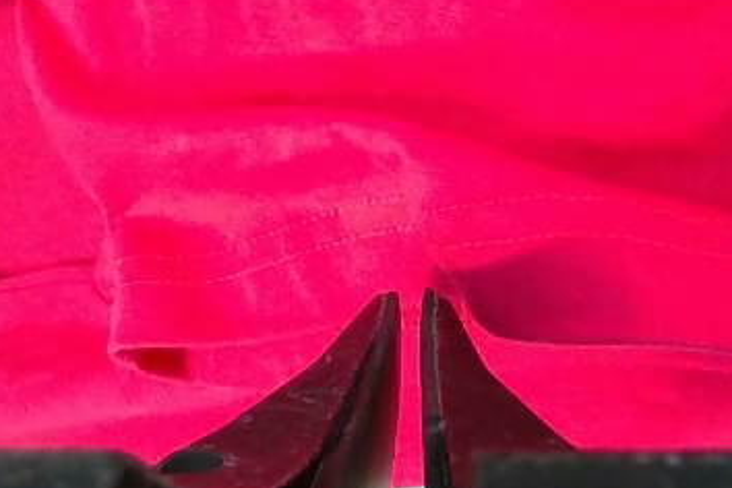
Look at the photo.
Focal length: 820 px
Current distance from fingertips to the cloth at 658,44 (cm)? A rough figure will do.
7 centimeters
